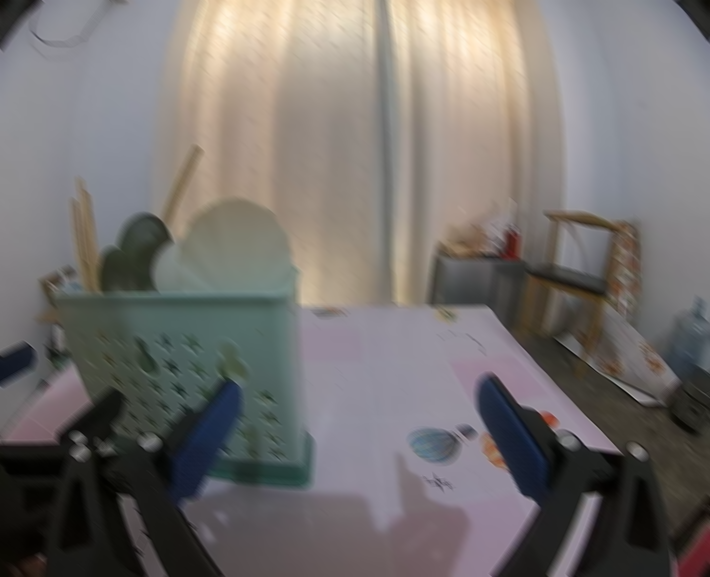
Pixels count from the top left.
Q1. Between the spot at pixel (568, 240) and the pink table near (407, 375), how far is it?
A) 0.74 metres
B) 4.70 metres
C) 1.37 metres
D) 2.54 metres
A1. C

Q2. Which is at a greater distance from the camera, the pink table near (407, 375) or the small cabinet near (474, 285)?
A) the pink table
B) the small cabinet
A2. B

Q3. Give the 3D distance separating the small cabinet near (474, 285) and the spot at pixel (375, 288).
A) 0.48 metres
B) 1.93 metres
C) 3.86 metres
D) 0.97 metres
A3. A

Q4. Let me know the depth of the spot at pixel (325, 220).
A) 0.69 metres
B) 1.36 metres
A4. B

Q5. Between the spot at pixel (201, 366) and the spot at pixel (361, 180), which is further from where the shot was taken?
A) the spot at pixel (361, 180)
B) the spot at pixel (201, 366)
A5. A

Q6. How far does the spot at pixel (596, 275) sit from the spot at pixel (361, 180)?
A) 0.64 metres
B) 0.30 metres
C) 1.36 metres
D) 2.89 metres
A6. C

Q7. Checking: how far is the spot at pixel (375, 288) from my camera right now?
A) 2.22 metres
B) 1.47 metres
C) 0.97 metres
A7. B

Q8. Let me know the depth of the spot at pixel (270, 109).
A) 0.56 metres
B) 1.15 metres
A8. B

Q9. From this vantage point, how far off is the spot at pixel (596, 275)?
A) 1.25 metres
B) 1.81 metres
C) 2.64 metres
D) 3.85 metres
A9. A

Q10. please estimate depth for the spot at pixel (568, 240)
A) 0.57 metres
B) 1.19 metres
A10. B

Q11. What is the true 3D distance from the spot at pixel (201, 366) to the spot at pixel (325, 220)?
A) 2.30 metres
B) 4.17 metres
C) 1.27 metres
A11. C

